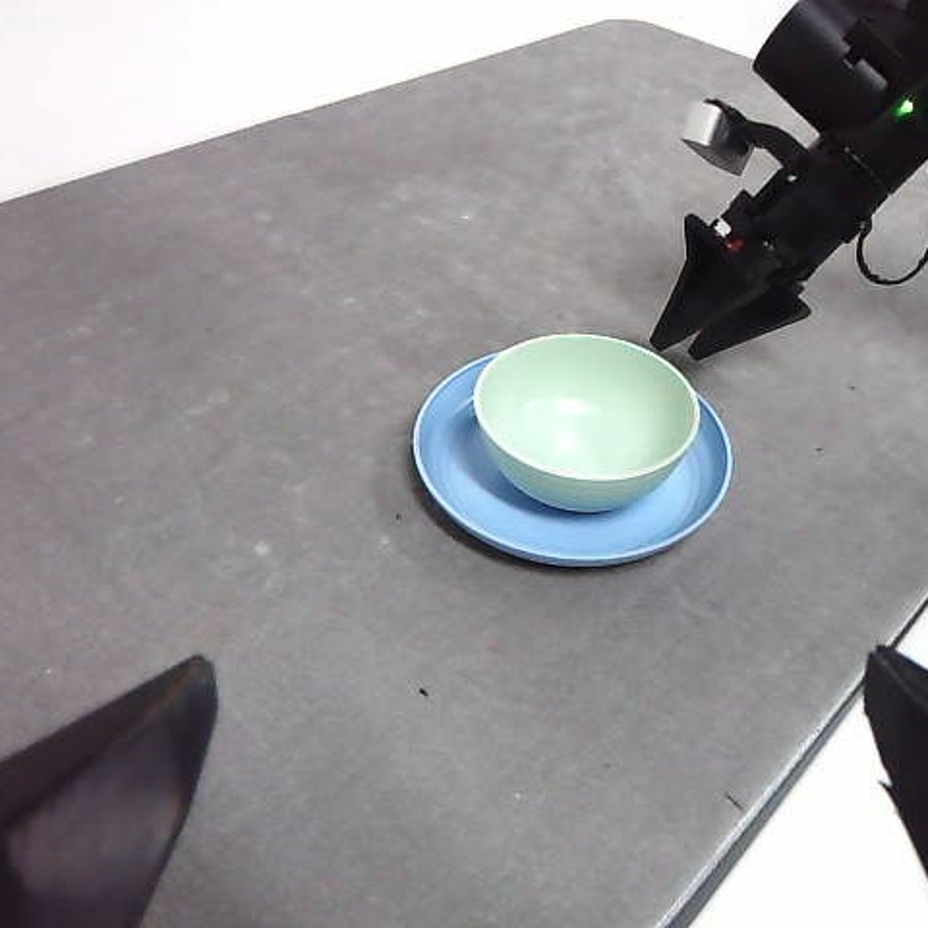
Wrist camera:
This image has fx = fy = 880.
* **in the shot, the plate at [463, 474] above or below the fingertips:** above
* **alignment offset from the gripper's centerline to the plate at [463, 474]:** 5.2 cm left and 12.4 cm down
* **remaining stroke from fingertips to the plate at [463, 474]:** 40.0 cm
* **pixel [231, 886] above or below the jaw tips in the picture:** below
